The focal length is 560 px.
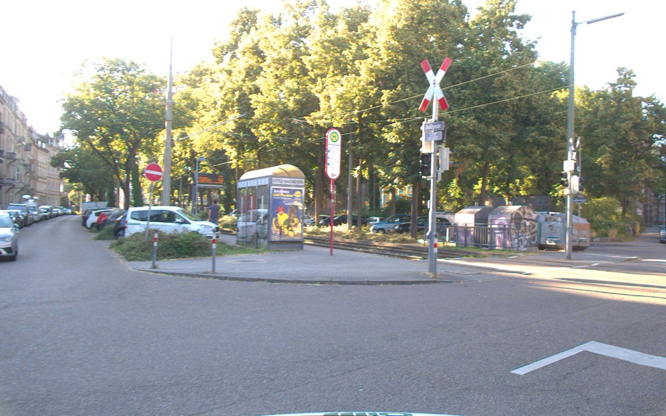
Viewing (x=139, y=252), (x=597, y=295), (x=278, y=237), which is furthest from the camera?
(x=278, y=237)

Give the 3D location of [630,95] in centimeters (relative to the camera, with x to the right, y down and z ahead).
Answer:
(2317, -830, 4449)

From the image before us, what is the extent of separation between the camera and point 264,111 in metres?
37.1

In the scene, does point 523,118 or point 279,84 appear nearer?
point 523,118

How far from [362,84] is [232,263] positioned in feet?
44.4

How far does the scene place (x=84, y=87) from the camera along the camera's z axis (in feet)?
132

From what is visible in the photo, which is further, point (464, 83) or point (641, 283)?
point (464, 83)

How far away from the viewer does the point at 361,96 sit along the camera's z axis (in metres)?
28.1

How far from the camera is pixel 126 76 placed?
123ft

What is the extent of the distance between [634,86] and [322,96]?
29.3m

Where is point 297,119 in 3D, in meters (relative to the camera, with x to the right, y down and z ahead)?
(-2.65, -5.27, 36.54)

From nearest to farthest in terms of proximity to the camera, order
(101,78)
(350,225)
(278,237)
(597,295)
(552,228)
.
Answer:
(597,295) → (278,237) → (552,228) → (350,225) → (101,78)

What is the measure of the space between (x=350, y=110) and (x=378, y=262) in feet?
44.9

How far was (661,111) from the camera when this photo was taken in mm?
45816

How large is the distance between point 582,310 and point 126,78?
117 ft

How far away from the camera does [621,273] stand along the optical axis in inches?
569

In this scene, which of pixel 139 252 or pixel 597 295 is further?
pixel 139 252

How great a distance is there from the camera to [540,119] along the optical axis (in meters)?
30.0

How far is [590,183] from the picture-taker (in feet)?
152

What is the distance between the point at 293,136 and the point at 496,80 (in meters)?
15.0

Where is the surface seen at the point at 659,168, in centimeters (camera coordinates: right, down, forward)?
(2844, -304, 4956)

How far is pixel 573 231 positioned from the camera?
24302 mm

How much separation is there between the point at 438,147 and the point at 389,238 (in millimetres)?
5697
